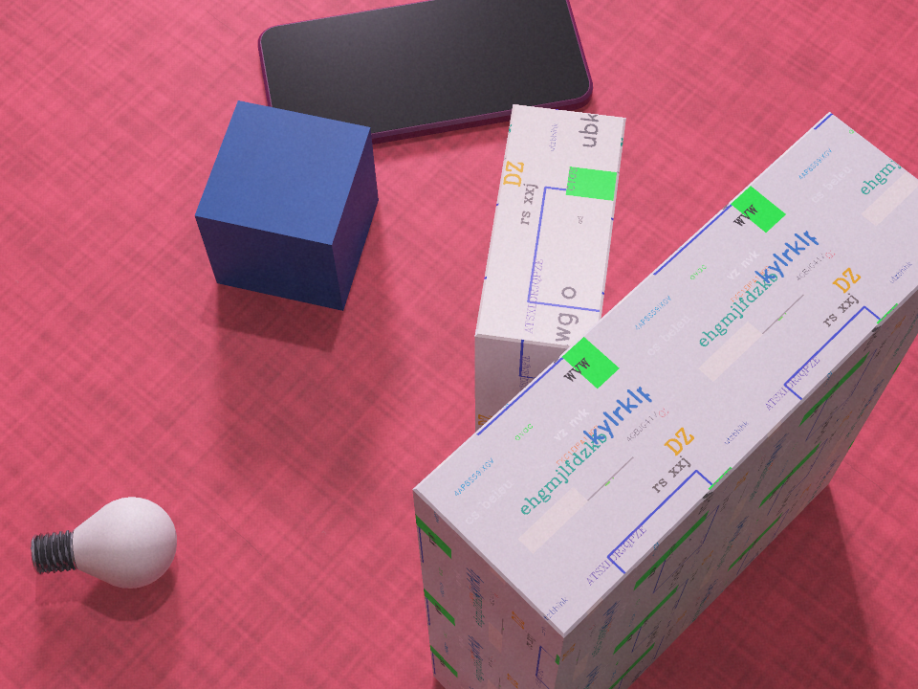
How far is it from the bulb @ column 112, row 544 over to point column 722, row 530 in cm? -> 24.9
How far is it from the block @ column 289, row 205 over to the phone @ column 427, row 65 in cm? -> 13.3
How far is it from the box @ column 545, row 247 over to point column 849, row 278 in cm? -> 10.2
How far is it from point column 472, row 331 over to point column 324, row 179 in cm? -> 9.7
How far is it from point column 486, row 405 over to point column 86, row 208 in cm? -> 26.9
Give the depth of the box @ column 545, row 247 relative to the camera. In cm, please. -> 49.4
